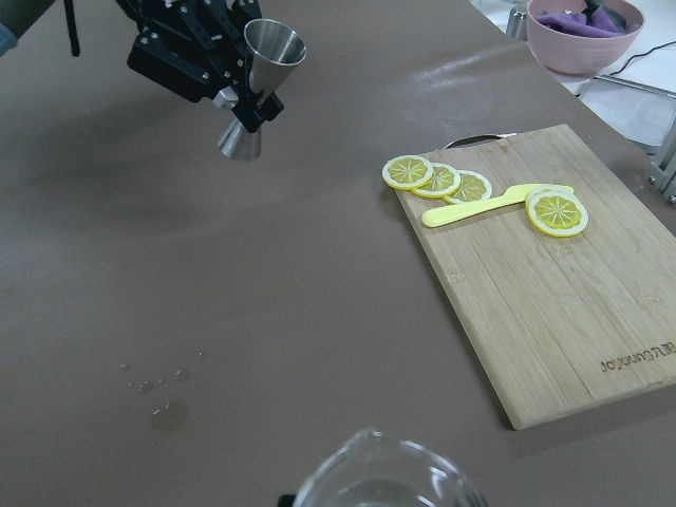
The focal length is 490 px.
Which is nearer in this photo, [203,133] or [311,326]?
[311,326]

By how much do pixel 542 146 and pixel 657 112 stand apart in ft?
1.06

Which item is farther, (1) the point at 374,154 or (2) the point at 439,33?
(2) the point at 439,33

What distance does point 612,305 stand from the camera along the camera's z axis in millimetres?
435

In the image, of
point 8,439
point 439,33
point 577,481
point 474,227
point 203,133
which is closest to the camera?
point 577,481

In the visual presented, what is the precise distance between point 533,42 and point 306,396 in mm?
768

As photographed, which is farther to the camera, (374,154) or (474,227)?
(374,154)

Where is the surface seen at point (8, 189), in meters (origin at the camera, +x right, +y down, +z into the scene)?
(-0.408, -0.077, 0.600)

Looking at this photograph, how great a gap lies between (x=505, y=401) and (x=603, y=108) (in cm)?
59.2

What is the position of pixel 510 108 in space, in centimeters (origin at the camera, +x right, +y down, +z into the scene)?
(23.4, -19.6, 66.7)

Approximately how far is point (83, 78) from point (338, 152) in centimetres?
45.3

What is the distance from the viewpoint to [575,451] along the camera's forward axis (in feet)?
1.22

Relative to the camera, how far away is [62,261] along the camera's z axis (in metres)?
0.52

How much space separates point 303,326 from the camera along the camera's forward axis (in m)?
0.46

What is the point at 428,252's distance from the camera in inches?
19.39

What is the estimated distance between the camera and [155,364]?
436 millimetres

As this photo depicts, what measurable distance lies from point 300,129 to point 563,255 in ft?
1.21

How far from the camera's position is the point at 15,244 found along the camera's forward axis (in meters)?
0.54

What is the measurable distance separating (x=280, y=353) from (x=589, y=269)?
30.0 cm

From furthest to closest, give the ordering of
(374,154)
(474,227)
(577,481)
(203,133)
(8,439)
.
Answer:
(203,133) → (374,154) → (474,227) → (8,439) → (577,481)

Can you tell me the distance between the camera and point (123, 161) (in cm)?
62.7

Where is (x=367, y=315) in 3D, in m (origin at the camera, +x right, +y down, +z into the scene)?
(0.026, 0.060, 0.460)

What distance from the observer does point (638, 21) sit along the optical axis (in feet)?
2.74
